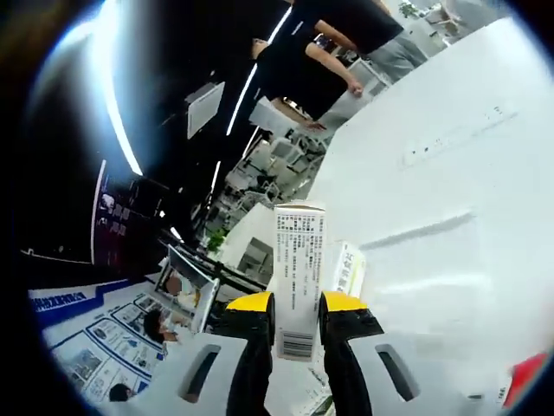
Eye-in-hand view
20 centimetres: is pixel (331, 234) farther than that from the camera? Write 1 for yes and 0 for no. 1
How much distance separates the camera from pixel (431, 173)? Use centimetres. Maybe 21.2 centimetres.
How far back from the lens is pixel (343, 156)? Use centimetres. It's roughly 72.0 centimetres from the lens.
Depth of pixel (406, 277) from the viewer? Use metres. About 0.173 metres from the camera.
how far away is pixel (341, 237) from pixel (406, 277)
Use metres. approx 0.206 metres
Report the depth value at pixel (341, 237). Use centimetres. 37.5 centimetres, roughly.
